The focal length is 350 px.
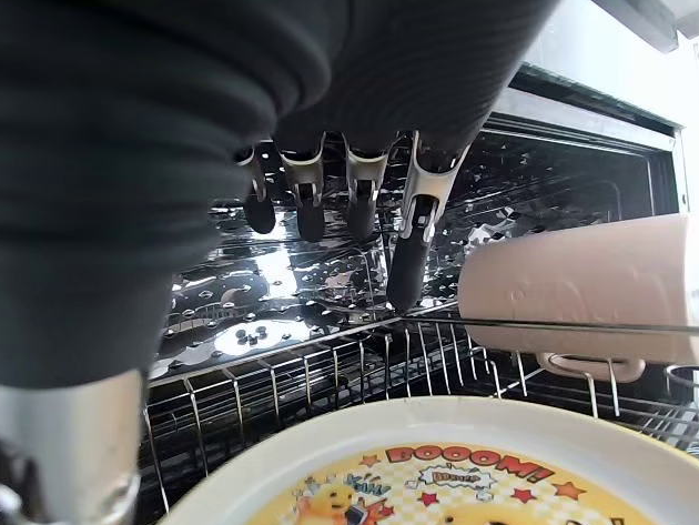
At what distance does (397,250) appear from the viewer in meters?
0.145

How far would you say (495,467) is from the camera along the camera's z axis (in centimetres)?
14.6

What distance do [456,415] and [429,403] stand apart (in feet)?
0.050

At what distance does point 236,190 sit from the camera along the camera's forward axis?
0.068 metres

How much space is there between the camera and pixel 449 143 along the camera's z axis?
0.301ft

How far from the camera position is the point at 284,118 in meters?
0.082

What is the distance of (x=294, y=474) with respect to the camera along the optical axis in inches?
5.62

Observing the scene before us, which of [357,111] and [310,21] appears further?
[357,111]

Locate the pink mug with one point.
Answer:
(581, 291)

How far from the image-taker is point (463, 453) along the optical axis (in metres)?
0.151

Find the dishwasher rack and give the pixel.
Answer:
[272, 396]

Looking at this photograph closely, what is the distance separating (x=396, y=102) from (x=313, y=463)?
5.50 inches

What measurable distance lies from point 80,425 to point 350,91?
7.9 cm

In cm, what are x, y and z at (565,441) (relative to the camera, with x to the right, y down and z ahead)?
(9.7, 8.0, 15.8)

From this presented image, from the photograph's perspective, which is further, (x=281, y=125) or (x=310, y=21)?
(x=281, y=125)

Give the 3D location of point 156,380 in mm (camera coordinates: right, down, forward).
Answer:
(-149, 91, 259)

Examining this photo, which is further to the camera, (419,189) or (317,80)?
(419,189)

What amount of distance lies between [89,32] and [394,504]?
0.162m

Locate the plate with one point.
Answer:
(438,470)

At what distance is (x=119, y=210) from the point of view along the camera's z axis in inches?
1.85
